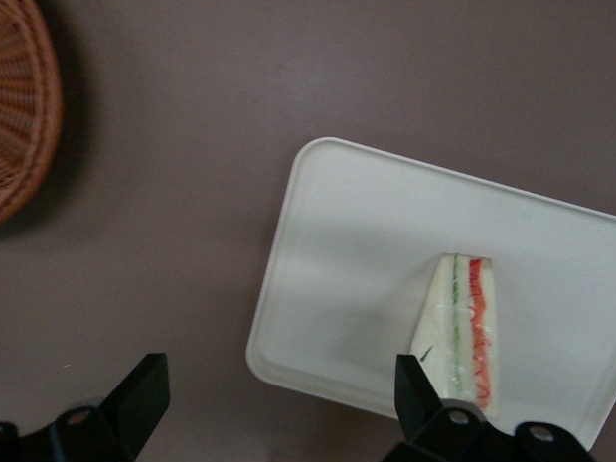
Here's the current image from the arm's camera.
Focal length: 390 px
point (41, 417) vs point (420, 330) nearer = point (420, 330)
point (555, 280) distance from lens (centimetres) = 36.9
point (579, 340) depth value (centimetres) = 37.8
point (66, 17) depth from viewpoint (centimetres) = 36.5
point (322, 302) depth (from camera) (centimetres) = 39.6
